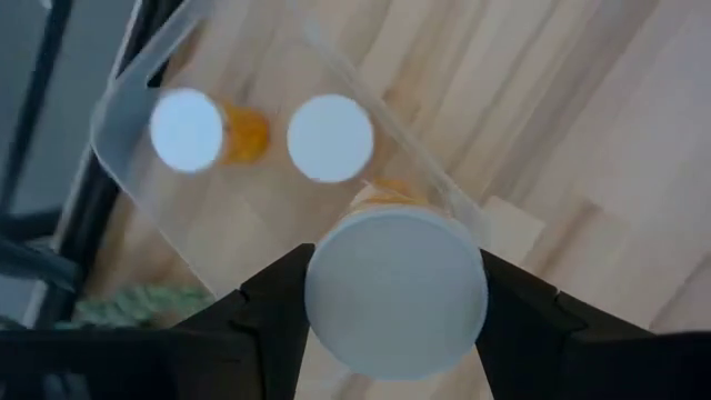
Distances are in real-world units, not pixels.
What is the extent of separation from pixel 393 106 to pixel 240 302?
0.655ft

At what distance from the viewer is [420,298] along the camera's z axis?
0.267ft

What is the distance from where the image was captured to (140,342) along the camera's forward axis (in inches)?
1.39

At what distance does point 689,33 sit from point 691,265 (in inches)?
5.62

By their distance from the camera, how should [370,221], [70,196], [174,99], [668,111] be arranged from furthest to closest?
[70,196]
[668,111]
[174,99]
[370,221]

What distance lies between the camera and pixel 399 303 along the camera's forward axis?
82mm

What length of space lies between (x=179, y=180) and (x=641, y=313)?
0.342 metres

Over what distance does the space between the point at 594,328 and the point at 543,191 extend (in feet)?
0.648

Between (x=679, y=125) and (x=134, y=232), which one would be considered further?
(x=134, y=232)

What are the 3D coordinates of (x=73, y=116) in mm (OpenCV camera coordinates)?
(-218, -67, 273)

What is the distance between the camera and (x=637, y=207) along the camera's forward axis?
230 mm

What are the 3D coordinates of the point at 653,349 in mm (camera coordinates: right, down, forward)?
(36, 18, 44)

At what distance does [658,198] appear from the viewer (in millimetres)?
227

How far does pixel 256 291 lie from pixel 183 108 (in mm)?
153

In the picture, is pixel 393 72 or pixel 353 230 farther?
pixel 393 72

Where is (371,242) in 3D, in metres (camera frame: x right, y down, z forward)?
(0.003, 0.009, 0.081)

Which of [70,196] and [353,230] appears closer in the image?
[353,230]

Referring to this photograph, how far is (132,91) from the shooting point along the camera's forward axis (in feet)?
0.871

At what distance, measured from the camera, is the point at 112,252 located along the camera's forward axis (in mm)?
292

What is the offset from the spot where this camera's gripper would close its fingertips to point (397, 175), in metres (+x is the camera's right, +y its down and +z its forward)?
(0.017, -0.039, 0.140)

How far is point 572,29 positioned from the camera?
0.724ft

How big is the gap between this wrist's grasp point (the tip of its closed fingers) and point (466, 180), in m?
0.152

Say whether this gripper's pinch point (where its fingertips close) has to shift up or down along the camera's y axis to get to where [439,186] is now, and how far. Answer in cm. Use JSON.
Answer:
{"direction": "up", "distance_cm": 3.1}

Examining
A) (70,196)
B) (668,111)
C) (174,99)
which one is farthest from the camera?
(70,196)

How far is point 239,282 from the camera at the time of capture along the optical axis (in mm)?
280

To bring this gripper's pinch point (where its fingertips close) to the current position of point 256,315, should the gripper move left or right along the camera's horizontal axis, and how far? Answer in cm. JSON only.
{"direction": "left", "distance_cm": 2.9}

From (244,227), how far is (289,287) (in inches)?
8.11
